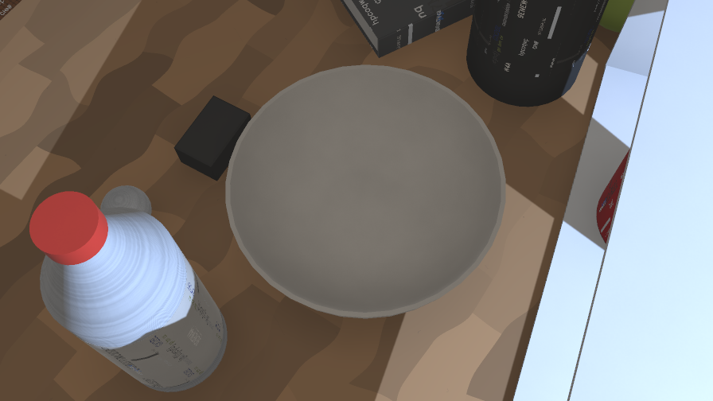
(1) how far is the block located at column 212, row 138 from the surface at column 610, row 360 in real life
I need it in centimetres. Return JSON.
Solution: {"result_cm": 34.0}
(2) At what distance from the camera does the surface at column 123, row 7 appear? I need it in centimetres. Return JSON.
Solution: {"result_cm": 63.2}
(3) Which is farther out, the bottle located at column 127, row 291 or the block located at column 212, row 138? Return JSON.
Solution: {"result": "block"}
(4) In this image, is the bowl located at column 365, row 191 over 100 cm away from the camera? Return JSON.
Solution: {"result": false}
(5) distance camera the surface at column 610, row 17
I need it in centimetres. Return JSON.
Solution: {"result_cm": 57.3}
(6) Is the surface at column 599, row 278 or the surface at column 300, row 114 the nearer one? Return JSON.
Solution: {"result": "surface at column 599, row 278"}
